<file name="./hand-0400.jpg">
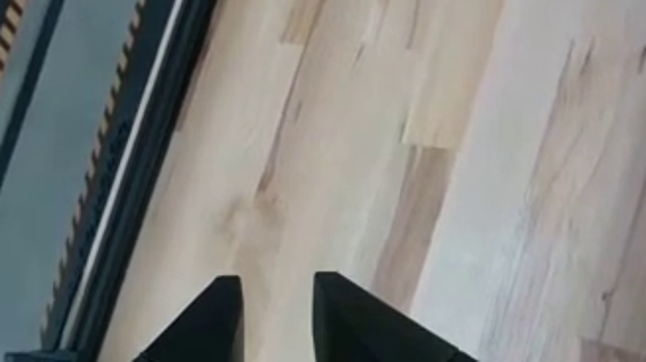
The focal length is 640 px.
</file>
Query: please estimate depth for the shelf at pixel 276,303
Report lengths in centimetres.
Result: Around 44.3 centimetres.
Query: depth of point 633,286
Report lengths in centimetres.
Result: It's roughly 36.1 centimetres from the lens.
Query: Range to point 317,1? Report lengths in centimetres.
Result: Around 48.7 centimetres.
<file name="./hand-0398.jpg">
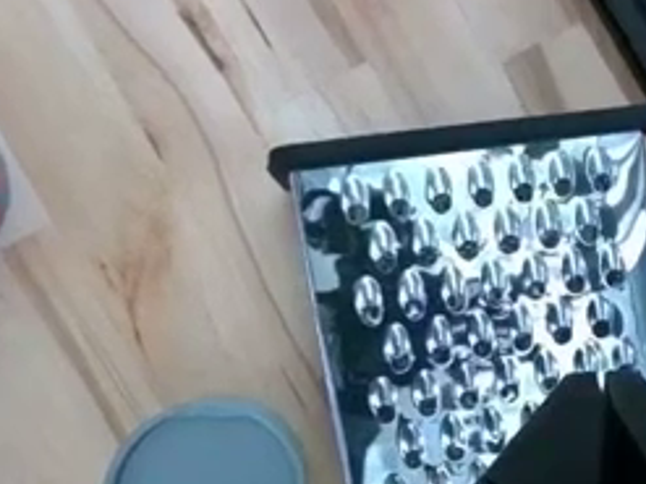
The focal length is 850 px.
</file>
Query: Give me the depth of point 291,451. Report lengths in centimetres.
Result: Close to 30.2 centimetres.
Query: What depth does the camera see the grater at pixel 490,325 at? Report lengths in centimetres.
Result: Maybe 26.7 centimetres.
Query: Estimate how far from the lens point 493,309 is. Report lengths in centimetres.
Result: The depth is 26.7 centimetres.
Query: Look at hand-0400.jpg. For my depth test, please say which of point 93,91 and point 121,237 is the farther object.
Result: Point 93,91 is the more distant one.
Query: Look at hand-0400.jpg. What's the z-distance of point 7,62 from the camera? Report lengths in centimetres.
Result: The depth is 204.6 centimetres.
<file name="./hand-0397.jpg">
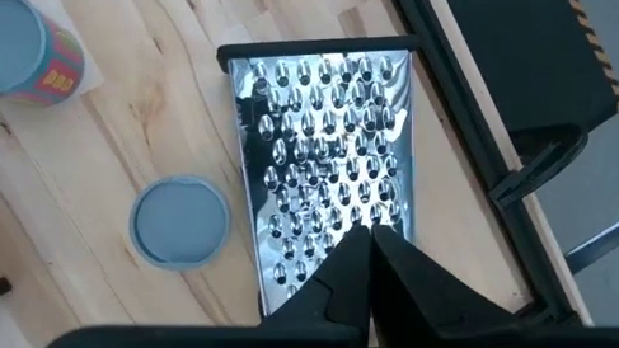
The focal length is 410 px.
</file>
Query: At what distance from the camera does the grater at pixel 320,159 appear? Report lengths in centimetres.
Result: 26.3 centimetres from the camera.
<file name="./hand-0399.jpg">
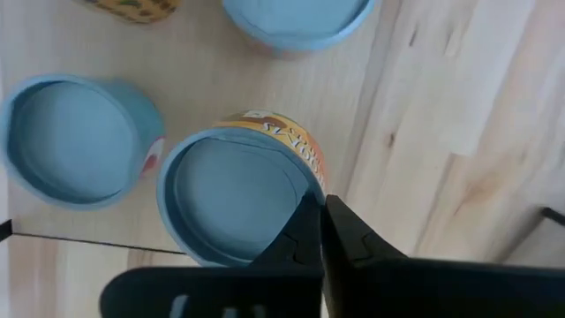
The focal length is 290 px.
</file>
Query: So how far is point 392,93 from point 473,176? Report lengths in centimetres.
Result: I get 10.7 centimetres.
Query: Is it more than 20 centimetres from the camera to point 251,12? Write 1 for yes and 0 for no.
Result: 0
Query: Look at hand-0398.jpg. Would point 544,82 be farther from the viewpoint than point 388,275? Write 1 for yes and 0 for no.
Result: 1
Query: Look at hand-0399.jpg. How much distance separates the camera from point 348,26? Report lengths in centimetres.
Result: 11.4 centimetres or so.
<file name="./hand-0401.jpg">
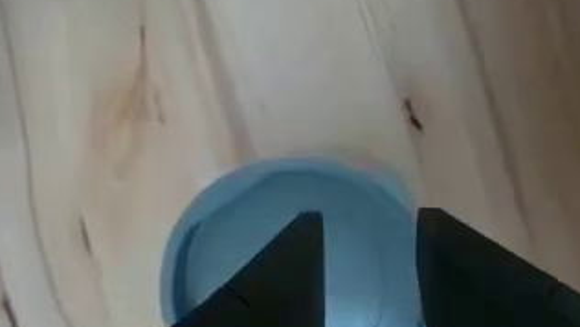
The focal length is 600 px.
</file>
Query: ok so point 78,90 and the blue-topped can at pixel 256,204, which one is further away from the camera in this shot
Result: Point 78,90 lies farther out.
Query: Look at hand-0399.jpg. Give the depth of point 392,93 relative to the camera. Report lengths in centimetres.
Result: About 22.3 centimetres.
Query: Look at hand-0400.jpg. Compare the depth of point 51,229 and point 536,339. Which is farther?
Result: Point 51,229 is more distant.
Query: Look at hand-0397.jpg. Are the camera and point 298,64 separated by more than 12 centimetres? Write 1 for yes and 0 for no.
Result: 1
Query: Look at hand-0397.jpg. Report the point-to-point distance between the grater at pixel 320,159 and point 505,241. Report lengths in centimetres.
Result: About 20.1 centimetres, straight-line.
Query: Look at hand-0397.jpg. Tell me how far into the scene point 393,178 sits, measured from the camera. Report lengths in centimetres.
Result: About 27.3 centimetres.
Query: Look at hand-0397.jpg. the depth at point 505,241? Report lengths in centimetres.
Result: Its depth is about 35.5 centimetres.
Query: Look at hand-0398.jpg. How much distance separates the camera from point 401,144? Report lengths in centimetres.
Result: Close to 26.6 centimetres.
